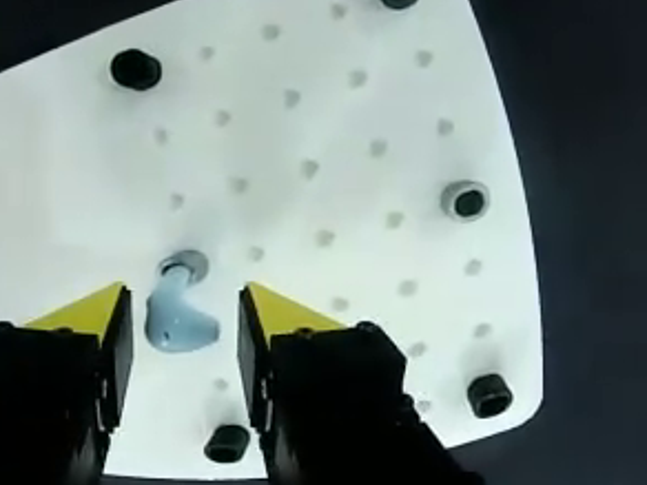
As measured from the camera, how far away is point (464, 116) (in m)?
0.13

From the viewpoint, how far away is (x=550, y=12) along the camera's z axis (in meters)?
0.12

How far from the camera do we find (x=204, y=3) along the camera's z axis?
0.12 m

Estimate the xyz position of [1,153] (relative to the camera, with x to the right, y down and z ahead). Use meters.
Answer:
(-0.113, -0.027, 0.135)

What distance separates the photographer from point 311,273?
5.35 inches

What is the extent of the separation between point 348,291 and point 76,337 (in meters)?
0.08

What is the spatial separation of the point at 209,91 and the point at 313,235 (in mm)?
52

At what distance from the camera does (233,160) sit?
0.431 ft

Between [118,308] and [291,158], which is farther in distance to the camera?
[291,158]

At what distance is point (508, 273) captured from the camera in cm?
13.4

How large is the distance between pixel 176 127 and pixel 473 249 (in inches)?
3.73

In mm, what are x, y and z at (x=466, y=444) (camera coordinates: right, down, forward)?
(52, 72, 148)

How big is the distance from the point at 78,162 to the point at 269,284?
0.236 ft

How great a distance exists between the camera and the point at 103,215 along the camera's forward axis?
5.37 inches

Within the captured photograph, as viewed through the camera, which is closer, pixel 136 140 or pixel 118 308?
pixel 118 308

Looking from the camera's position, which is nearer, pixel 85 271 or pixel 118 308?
pixel 118 308

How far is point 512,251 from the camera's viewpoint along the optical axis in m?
0.13
